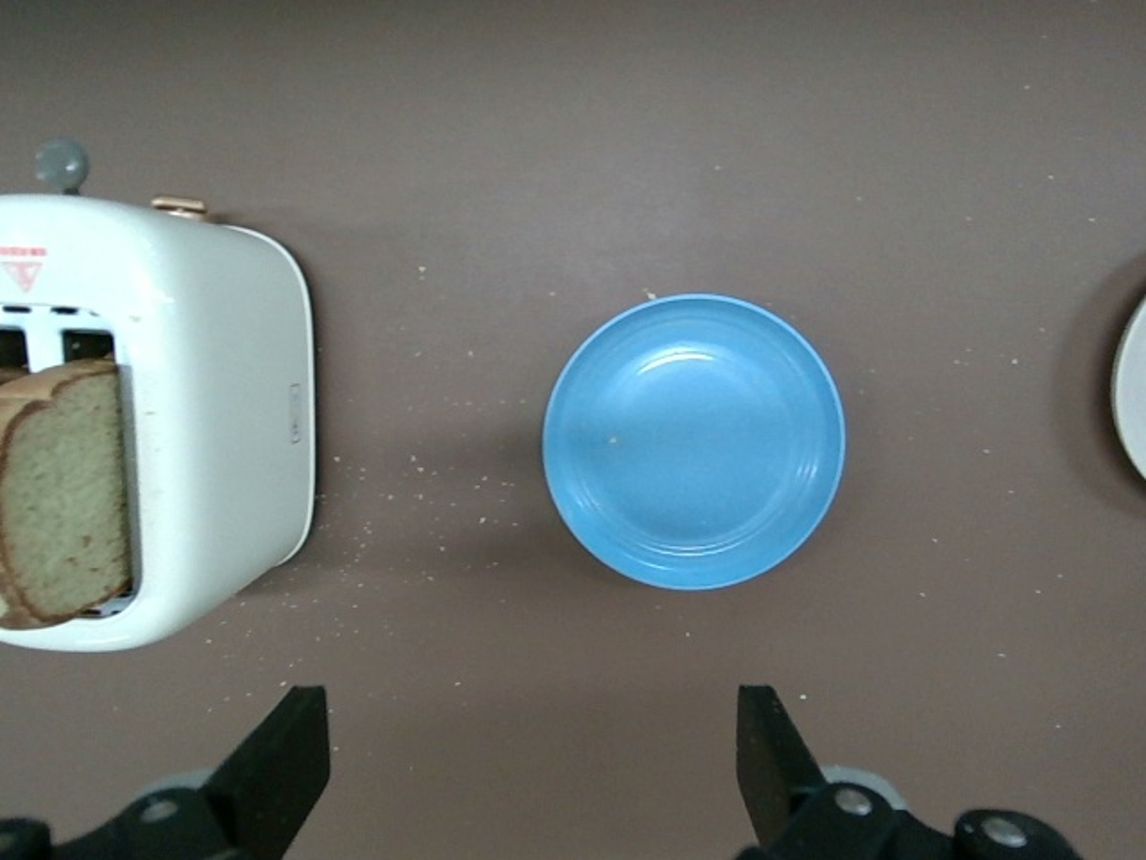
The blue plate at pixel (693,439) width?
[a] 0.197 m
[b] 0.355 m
a

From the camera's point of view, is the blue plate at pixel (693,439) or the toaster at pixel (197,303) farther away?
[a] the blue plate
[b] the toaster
a

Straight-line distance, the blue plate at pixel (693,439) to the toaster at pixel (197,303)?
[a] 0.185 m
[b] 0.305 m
b

